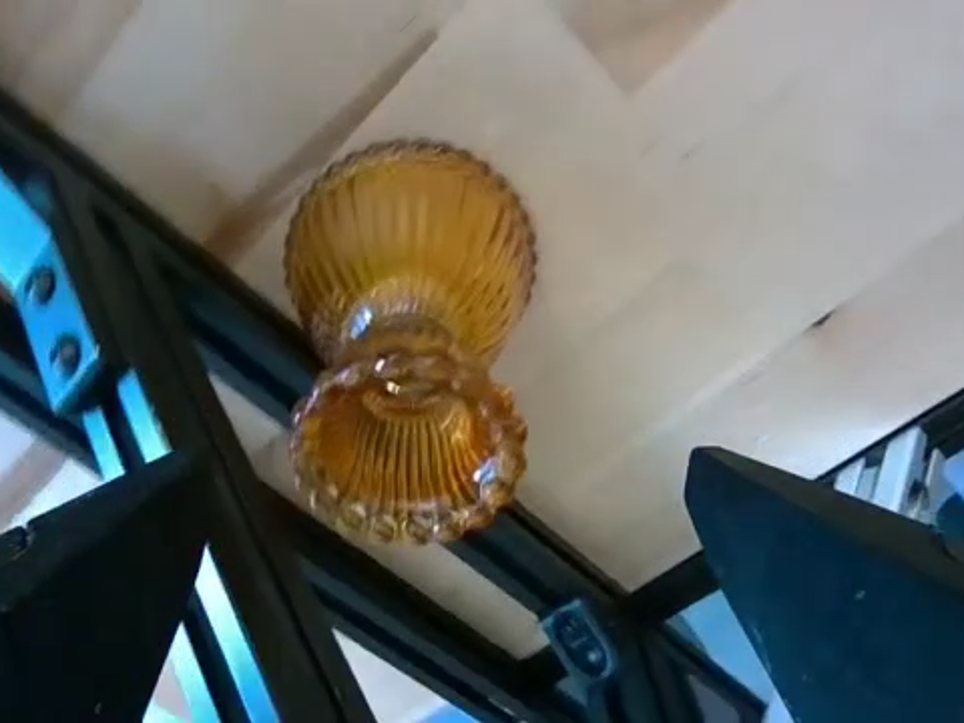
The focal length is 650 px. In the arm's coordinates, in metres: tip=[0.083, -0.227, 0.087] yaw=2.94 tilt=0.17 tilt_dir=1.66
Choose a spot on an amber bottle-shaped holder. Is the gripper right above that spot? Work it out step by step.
Amber bottle-shaped holder: pixel (412, 239)
Where the gripper would land: (405, 269)
Offset right in the image ≈ 0.000 m
Offset up in the image ≈ 0.020 m
Image right, in the arm's axes = (cos(yaw), sin(yaw)) = (cos(2.94), sin(2.94)) = (-0.980, 0.200)
Image up, in the arm's axes = (-sin(yaw), cos(yaw)) = (-0.200, -0.980)
Move = offset right × image right + offset up × image up = 0.000 × (-0.980, 0.200) + 0.020 × (-0.200, -0.980) = (-0.004, -0.020) m
New position = tip + move = (0.083, -0.227) + (-0.004, -0.020) = (0.079, -0.247) m
Distance to move = √((-0.004)² + (-0.020)²) = 0.02040 m
Lined up (within 0.02 m)? 0.02040 ≥ 0.02, so no
